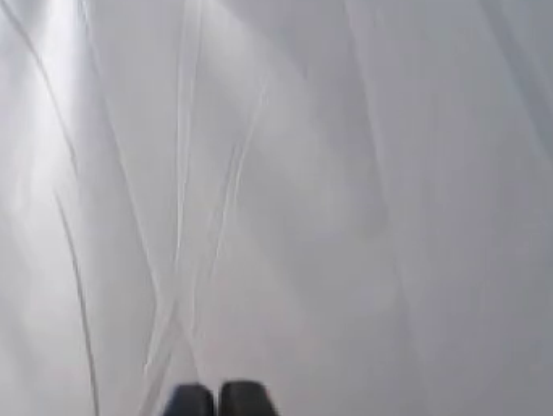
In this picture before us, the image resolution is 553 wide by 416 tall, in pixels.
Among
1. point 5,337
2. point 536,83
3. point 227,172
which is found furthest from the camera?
point 5,337

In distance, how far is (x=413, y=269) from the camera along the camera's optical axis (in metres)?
0.859

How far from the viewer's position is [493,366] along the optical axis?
2.787 ft

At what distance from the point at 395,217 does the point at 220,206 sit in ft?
0.633

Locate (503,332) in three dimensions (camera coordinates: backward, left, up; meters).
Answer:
(-0.845, -0.234, -0.129)

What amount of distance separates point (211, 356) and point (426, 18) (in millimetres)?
437

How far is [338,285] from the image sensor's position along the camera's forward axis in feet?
2.873

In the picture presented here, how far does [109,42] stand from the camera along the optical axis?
2.979 feet

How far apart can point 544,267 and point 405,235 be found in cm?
14.0

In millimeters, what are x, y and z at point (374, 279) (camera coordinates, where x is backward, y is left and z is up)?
(-867, -105, -77)

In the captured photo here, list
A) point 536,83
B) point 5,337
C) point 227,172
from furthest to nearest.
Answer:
1. point 5,337
2. point 227,172
3. point 536,83

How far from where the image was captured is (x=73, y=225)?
3.075 feet

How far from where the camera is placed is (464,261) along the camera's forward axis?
848 mm

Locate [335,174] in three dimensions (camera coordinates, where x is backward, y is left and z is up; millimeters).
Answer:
(-867, -63, 37)

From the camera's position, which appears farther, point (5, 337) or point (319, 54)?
point (5, 337)

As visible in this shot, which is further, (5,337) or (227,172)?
(5,337)

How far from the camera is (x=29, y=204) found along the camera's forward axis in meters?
0.947

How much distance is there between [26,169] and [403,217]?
448mm

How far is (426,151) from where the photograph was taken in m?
0.847

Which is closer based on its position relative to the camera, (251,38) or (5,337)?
(251,38)

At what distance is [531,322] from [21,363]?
1.939 ft

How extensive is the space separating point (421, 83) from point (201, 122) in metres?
0.241

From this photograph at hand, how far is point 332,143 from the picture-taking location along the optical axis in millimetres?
865
